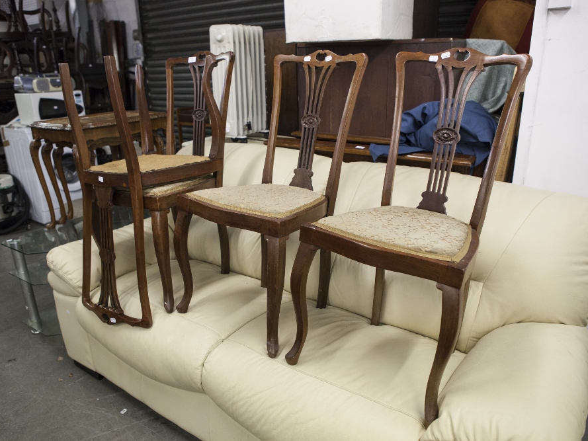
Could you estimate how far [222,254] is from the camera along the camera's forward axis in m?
1.97

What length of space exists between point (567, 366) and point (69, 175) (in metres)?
3.79

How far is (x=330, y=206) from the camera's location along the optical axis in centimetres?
160

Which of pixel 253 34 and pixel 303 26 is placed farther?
pixel 253 34

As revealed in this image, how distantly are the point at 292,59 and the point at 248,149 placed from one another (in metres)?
0.54

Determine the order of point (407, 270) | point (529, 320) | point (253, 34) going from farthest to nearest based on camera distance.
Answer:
1. point (253, 34)
2. point (529, 320)
3. point (407, 270)

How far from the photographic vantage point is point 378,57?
2.23 metres

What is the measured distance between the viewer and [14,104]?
483cm

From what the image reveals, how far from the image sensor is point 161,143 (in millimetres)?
3203

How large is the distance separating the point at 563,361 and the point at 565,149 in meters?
0.85

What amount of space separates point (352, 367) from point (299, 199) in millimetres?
542

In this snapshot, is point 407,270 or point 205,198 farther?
point 205,198

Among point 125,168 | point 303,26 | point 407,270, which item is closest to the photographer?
point 407,270

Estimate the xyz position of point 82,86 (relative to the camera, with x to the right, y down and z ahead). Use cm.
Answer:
(-201, -127, 429)

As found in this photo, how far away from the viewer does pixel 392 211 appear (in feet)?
4.38

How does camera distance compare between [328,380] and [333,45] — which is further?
[333,45]

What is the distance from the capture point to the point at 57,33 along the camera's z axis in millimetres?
5115

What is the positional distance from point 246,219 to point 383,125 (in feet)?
3.87

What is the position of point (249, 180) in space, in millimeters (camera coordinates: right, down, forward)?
(-198, -178, 2002)

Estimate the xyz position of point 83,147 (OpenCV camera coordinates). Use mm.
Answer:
(-743, -259, 1594)

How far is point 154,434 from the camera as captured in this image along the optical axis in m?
1.67

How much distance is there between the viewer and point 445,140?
1382 mm

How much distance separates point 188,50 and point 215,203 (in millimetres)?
3572
